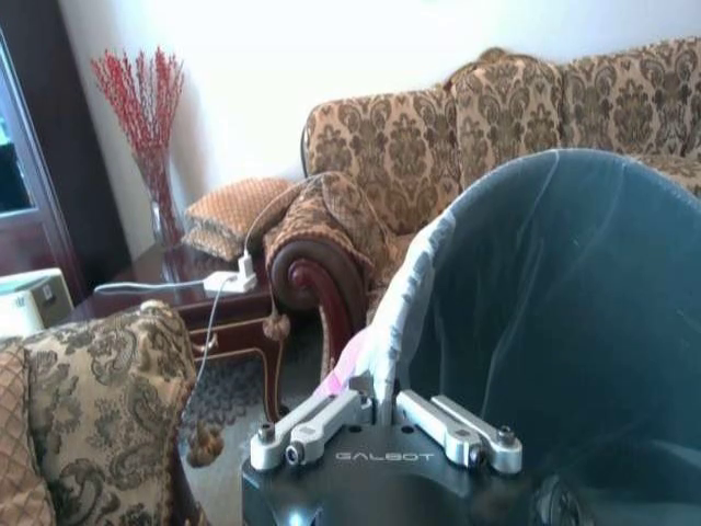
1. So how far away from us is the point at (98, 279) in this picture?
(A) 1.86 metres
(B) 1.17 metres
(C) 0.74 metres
(A) 1.86 metres
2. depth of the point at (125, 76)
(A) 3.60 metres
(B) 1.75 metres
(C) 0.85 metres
(B) 1.75 metres
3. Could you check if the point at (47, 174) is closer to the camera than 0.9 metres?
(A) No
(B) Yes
(A) No
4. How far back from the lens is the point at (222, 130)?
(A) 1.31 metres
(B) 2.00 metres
(B) 2.00 metres
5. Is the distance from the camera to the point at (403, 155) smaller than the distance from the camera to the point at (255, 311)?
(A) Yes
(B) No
(B) No
